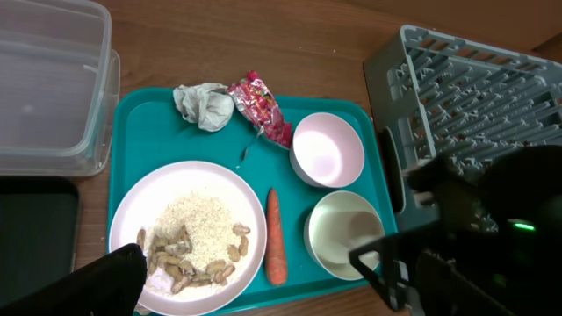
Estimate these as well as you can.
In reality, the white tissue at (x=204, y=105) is 80 mm wide.
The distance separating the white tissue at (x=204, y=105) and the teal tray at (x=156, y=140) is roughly 86 mm.
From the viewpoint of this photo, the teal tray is 393 mm away.
